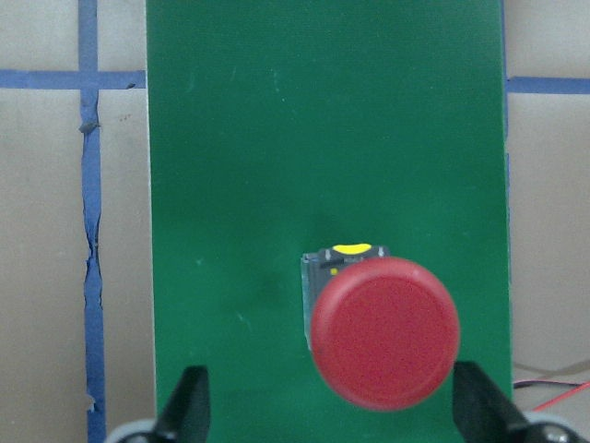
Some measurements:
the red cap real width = 0.050 m
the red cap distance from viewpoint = 0.136 m
